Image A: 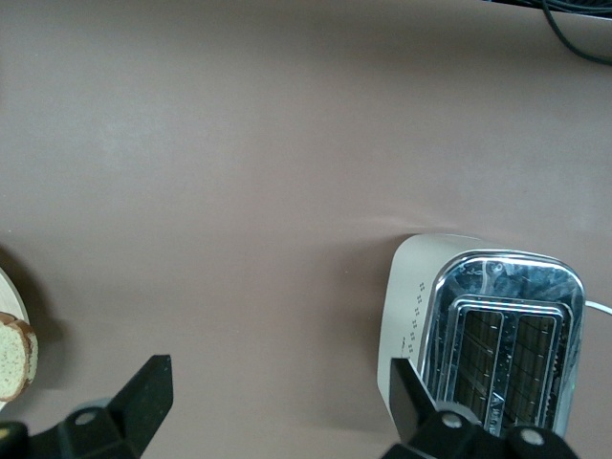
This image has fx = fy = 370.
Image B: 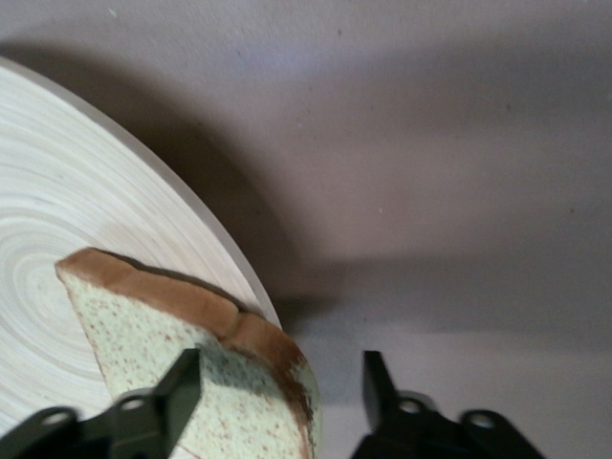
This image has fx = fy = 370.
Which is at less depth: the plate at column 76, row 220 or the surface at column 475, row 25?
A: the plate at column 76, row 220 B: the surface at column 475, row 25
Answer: B
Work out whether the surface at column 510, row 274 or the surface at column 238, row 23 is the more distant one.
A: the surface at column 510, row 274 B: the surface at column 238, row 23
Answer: A
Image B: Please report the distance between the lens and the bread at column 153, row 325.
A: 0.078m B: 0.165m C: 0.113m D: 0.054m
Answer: B
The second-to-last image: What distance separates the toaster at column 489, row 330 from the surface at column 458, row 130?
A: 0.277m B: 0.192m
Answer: A
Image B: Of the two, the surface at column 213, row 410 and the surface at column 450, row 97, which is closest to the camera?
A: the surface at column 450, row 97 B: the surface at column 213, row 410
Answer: A
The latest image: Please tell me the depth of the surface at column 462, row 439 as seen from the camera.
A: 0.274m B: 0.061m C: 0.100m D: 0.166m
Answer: C
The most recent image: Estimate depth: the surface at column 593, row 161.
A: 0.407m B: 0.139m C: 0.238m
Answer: B
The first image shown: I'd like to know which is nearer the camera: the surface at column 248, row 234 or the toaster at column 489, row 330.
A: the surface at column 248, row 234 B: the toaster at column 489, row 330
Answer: B
